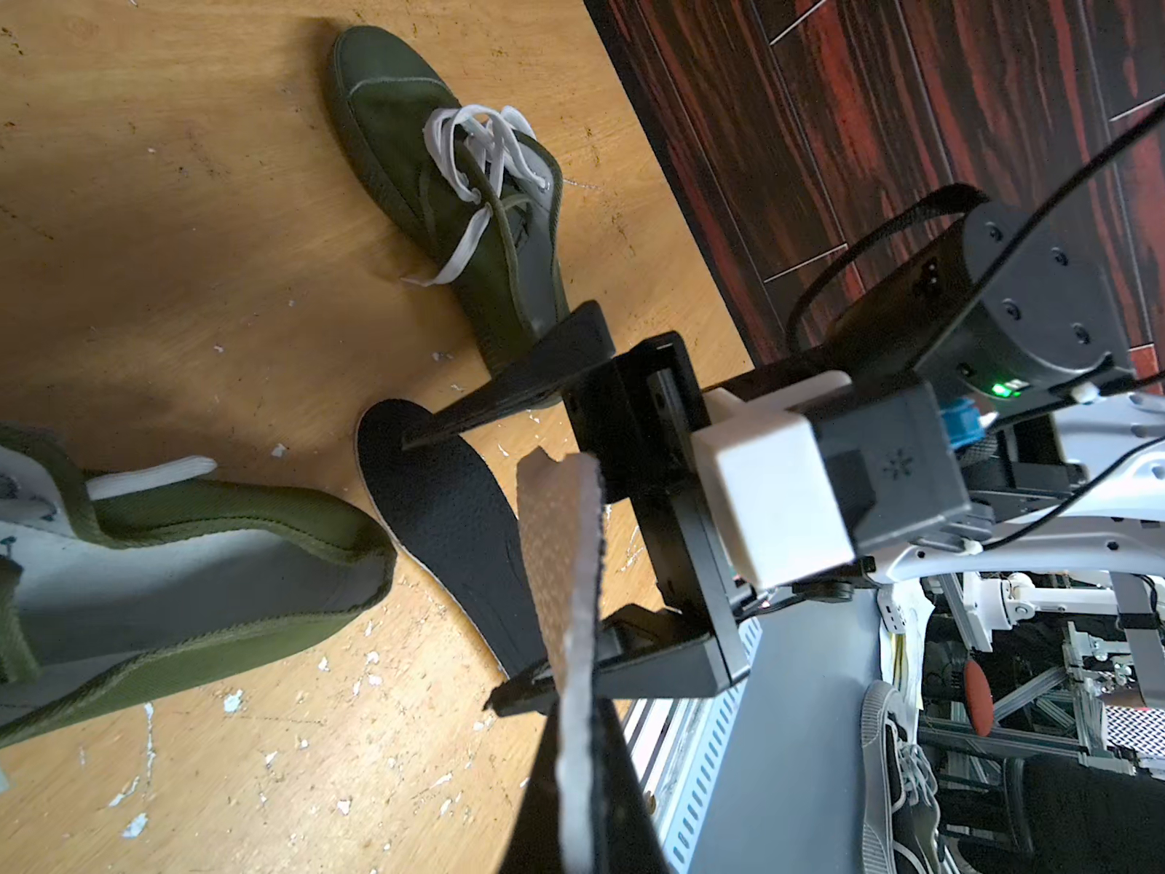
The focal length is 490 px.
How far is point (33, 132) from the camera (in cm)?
22.5
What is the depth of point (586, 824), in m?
0.064
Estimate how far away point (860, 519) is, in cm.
11.2
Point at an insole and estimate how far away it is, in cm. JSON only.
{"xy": [435, 493], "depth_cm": 32.5}
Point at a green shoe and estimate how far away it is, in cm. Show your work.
Location: (450, 192)
Opposite edges: (391, 219), (533, 137)
Size in pixels = sqrt((533 - 391)^2 + (219 - 137)^2) = 164 px
Physical size ≈ 10.6 cm
Depth = focal length * physical size / size in pixels = 490 * 10.6 / 164 = 31.7 cm
